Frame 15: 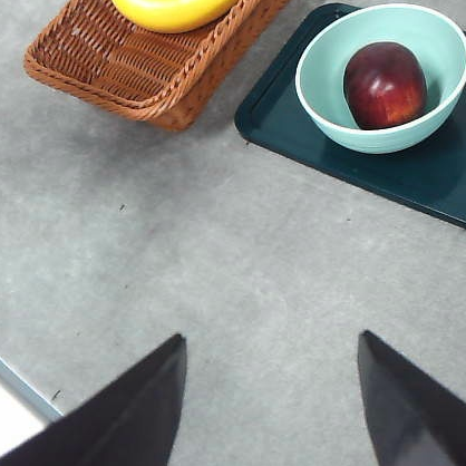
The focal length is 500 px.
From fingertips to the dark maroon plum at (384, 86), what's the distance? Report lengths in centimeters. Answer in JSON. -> {"value_cm": 26.9}
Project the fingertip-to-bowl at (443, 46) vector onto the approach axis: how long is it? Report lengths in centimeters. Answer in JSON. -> {"value_cm": 28.1}
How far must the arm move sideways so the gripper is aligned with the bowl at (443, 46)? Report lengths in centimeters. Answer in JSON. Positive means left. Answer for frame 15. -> {"left_cm": -12.4}
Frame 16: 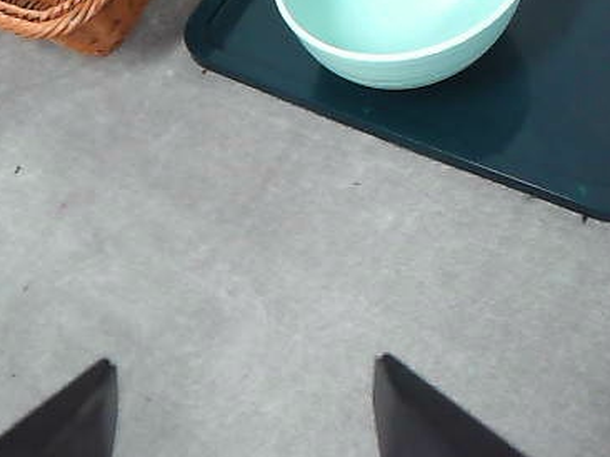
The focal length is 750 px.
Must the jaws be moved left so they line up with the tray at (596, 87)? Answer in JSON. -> {"value": false}
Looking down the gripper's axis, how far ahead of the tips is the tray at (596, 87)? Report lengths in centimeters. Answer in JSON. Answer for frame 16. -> {"value_cm": 24.6}
